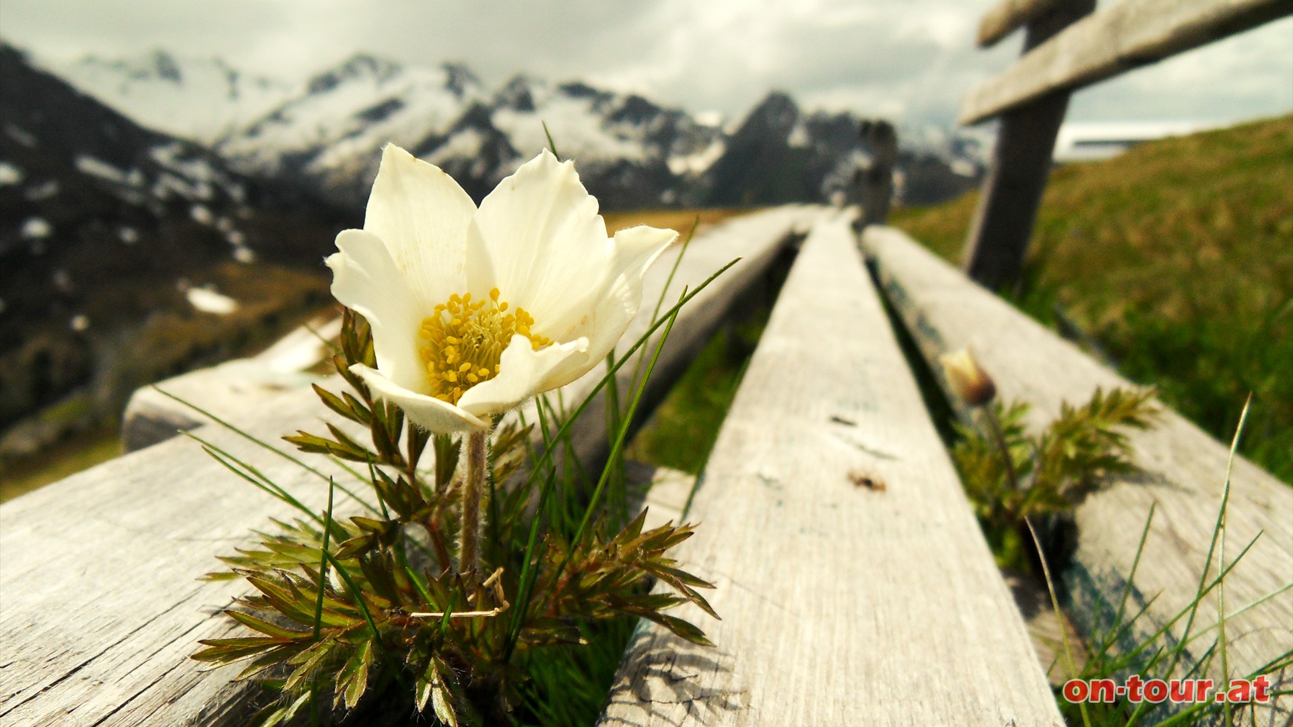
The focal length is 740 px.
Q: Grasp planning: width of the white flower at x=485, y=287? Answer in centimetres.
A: Roughly 5.2 cm.
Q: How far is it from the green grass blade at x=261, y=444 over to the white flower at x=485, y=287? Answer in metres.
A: I get 0.040 m.
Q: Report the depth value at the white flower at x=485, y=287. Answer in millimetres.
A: I'd estimate 119 mm.
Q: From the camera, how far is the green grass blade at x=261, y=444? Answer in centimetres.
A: Looks like 10.8 cm.
